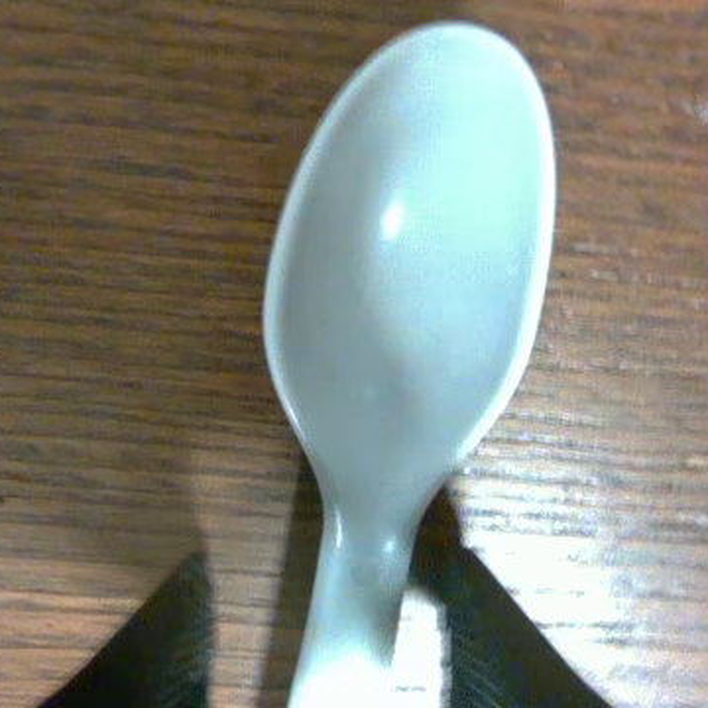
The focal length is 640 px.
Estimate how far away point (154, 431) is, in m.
0.091
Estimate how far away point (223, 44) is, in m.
0.077
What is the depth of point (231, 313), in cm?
8.7
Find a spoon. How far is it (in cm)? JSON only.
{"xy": [415, 227], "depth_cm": 7.2}
